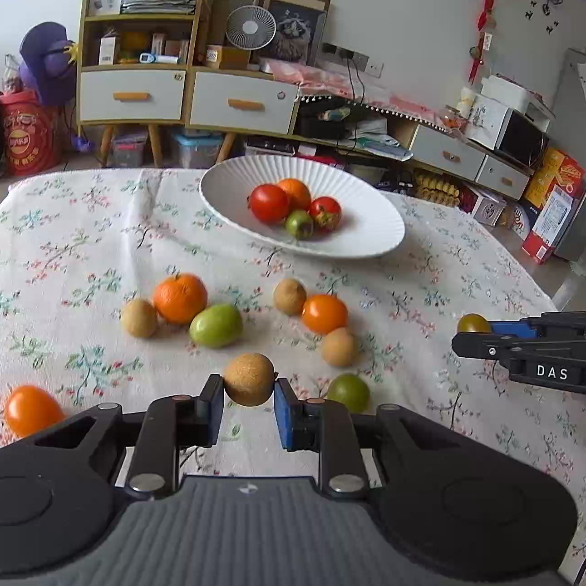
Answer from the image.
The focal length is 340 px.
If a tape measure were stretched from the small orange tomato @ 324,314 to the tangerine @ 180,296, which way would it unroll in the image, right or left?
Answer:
left
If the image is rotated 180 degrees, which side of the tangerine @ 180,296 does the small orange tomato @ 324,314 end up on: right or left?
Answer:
left
